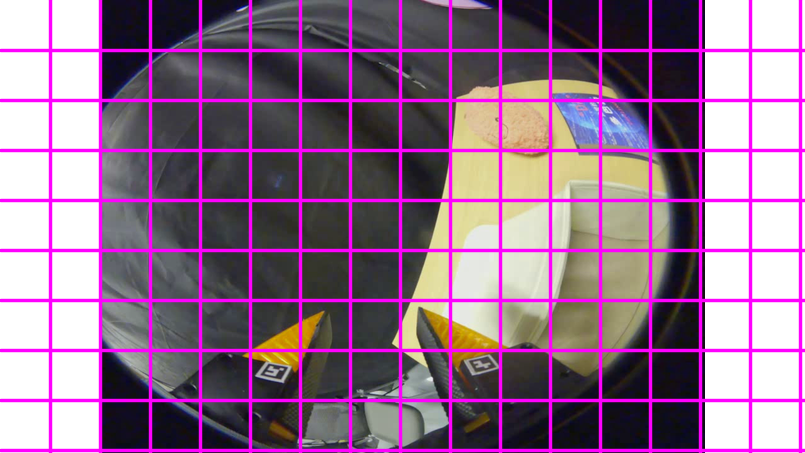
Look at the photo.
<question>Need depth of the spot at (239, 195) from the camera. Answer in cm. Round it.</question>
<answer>33 centimeters</answer>
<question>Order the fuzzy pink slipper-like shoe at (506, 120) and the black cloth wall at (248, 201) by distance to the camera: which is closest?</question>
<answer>The fuzzy pink slipper-like shoe</answer>
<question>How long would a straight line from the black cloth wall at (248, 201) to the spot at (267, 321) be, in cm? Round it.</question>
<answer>31 centimeters</answer>
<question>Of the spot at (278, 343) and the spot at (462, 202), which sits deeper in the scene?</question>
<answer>The spot at (462, 202)</answer>
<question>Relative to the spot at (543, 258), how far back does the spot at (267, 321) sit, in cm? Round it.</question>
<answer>7 centimeters</answer>
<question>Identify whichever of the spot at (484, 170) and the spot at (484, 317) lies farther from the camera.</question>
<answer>The spot at (484, 170)</answer>
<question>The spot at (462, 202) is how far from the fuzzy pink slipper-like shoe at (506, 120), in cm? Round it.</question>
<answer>24 centimeters</answer>
